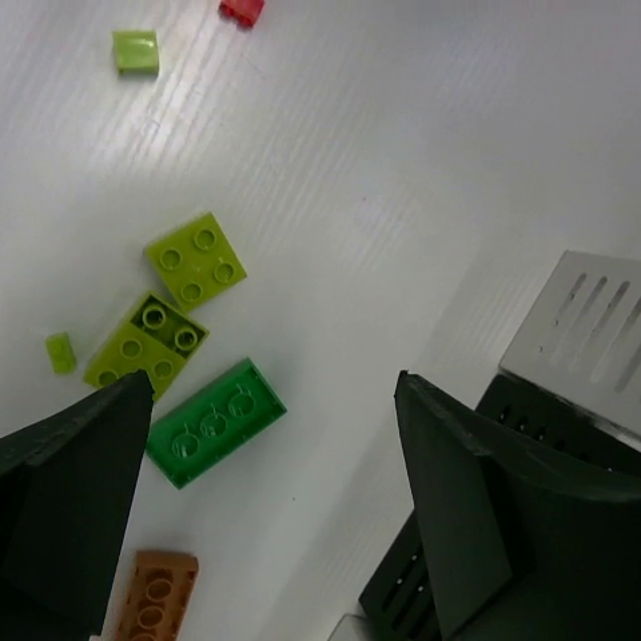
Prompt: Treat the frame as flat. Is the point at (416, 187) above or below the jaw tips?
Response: above

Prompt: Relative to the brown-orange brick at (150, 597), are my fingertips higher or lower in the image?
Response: higher

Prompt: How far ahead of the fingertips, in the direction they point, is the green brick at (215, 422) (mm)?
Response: 41

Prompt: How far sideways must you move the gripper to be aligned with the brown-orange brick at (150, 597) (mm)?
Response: left by 65

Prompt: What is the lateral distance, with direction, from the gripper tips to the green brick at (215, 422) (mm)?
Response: left by 30

